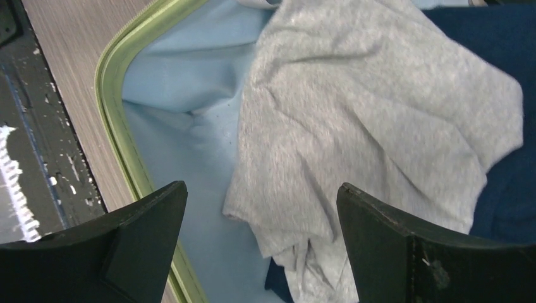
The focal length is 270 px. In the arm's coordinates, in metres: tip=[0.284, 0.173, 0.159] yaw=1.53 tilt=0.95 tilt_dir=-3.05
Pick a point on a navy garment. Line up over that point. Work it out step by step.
Navy garment: at (493, 29)
Where the gripper would land: (278, 182)
Offset right in the picture ~ 0.169 m
Offset up in the picture ~ 0.119 m
Picture right, in the arm's axes = (cos(yaw), sin(yaw)) = (cos(1.53), sin(1.53)) = (0.041, 0.999)
Picture up, in the arm's axes = (-sin(yaw), cos(yaw)) = (-0.999, 0.041)
Move = offset right * picture right + offset up * picture up = 0.169 * (0.041, 0.999) + 0.119 * (-0.999, 0.041) = (-0.112, 0.174) m
Goal = tip + move = (0.284, 0.173) + (-0.112, 0.174) = (0.172, 0.347) m
Distance to move = sqrt((-0.112)**2 + 0.174**2) = 0.207 m
Lined up to begin with (within 0.02 m)? 0.207 >= 0.02, so no
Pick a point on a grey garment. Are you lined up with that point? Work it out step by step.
Grey garment: at (378, 110)
Where the gripper would land: (278, 182)
Offset right in the picture ~ 0.081 m
Offset up in the picture ~ 0.056 m
Picture right, in the arm's axes = (cos(yaw), sin(yaw)) = (cos(1.53), sin(1.53)) = (0.041, 0.999)
Picture up, in the arm's axes = (-sin(yaw), cos(yaw)) = (-0.999, 0.041)
Move = offset right * picture right + offset up * picture up = 0.081 * (0.041, 0.999) + 0.056 * (-0.999, 0.041) = (-0.053, 0.083) m
Goal = tip + move = (0.284, 0.173) + (-0.053, 0.083) = (0.231, 0.256) m
Distance to move = sqrt((-0.053)**2 + 0.083**2) = 0.098 m
Lined up (within 0.02 m)? 0.098 >= 0.02, so no
